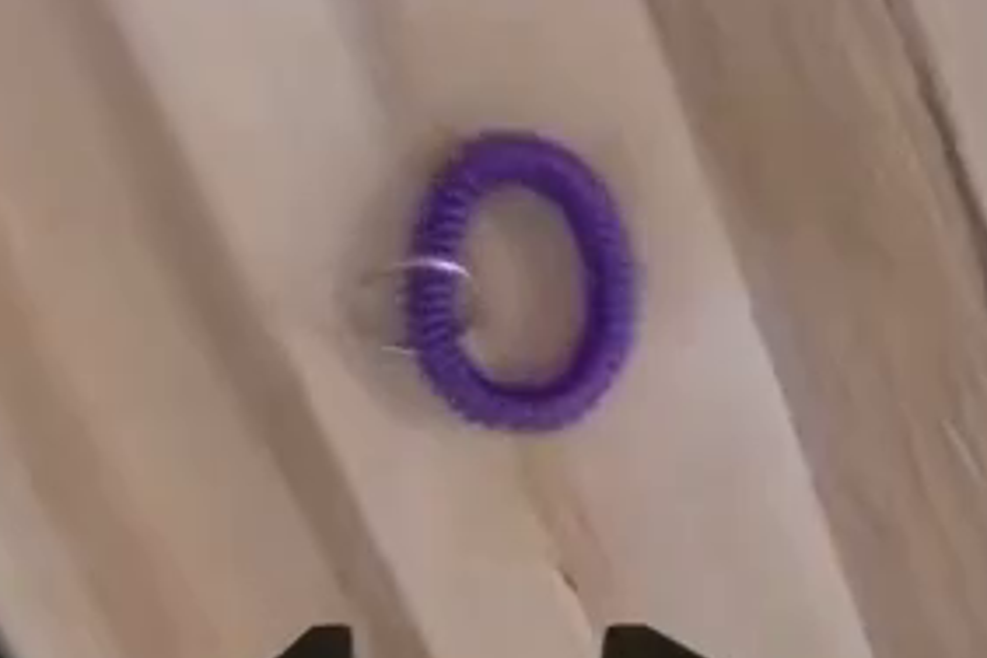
[request] What's the grasp width for the purple spring keychain?
(A) 16 cm
(B) 8 cm
(C) 4 cm
[reply] (C) 4 cm
